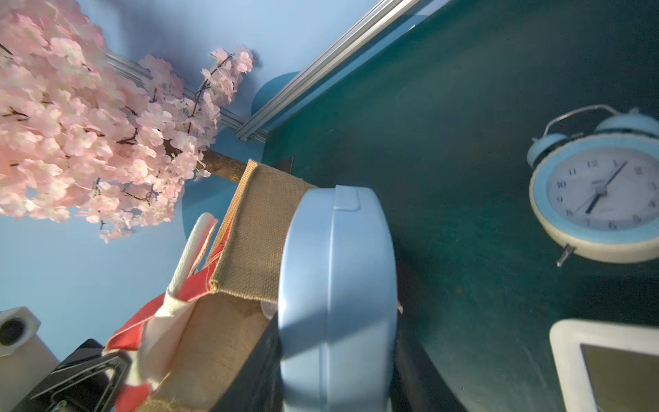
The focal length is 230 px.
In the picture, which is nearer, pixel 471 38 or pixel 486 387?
pixel 486 387

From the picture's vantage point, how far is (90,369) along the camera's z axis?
0.224m

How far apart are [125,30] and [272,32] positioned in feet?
1.194

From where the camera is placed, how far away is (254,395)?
0.196 ft

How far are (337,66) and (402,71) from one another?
165 millimetres

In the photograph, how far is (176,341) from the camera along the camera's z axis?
296 millimetres

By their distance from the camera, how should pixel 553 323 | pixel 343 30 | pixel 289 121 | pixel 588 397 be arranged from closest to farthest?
pixel 588 397 → pixel 553 323 → pixel 343 30 → pixel 289 121

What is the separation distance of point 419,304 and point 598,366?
15.2 centimetres

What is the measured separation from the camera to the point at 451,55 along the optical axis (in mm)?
364

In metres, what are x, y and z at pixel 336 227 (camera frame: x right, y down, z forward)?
(0.003, 0.009, 0.083)

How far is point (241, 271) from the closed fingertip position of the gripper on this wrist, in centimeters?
13.3

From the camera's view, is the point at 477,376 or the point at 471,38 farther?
the point at 471,38

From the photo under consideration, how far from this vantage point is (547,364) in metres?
0.198

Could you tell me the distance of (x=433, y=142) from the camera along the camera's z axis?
34.2 cm

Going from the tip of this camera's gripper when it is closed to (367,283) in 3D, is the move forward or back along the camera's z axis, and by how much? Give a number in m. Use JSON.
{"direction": "back", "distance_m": 0.021}

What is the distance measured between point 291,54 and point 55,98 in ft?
1.393

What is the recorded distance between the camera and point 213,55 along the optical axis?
572 mm

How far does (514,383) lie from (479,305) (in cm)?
6.3

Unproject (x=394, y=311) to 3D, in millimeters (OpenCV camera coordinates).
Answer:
(22, 34, 76)

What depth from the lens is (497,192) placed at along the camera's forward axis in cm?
26.2

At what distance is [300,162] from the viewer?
0.623 meters

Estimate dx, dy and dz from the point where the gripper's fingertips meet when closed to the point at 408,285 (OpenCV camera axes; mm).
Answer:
(106, 54, 212)

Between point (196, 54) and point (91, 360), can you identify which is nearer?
point (91, 360)

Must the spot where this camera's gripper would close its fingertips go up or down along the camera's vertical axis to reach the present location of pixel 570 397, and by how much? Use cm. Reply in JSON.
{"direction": "down", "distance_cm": 7.5}

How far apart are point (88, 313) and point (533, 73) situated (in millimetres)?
995

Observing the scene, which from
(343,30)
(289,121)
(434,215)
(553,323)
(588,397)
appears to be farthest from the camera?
(289,121)

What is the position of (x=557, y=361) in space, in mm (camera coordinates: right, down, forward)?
(164, 108, 165)
